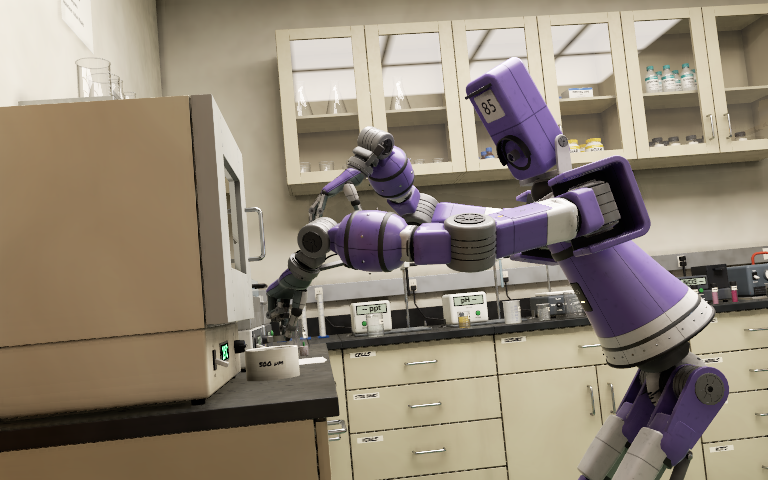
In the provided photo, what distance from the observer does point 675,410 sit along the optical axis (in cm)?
154.1

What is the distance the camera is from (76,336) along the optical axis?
1149mm

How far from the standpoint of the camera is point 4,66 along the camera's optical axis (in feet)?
5.470

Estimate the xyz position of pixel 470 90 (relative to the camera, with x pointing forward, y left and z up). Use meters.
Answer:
(1.675, -0.197, 0.341)

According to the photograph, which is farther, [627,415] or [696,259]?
[696,259]

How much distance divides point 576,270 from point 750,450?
1852mm

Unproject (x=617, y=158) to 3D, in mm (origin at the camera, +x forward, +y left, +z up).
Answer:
(1468, -466, 163)

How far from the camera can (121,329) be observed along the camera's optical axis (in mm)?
1156

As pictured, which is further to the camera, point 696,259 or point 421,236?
point 696,259

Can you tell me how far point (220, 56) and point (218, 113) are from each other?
245.0 cm

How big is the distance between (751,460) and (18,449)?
9.224 feet

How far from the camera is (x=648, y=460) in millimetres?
1525

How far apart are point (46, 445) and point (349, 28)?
8.464 feet

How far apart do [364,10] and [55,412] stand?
2919 millimetres

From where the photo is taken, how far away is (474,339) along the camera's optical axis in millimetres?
2896

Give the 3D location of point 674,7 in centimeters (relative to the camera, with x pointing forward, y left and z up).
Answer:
(381.0, -150.5, 120.5)

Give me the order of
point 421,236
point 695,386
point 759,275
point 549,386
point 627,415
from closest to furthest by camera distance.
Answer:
point 421,236 → point 695,386 → point 627,415 → point 549,386 → point 759,275

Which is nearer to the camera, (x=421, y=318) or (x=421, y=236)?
(x=421, y=236)

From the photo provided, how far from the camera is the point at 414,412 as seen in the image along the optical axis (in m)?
2.849

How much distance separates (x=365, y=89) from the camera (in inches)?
129.37

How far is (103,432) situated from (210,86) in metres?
2.713

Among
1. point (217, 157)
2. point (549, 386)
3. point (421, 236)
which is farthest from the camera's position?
point (549, 386)

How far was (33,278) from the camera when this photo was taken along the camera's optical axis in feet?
3.776
